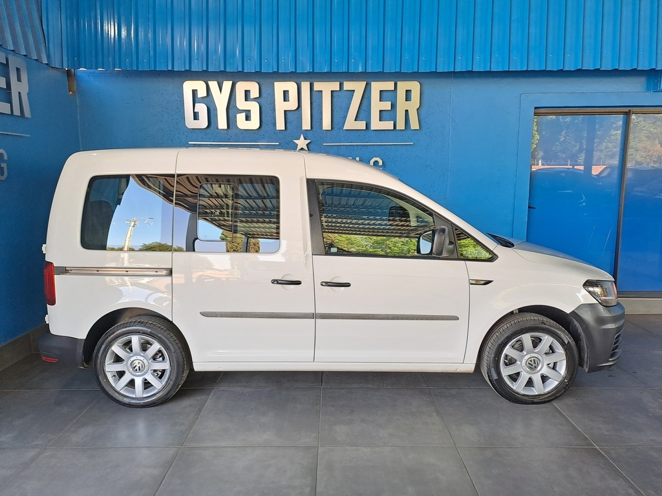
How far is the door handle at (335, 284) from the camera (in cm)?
313.3
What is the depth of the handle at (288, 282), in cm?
313.0
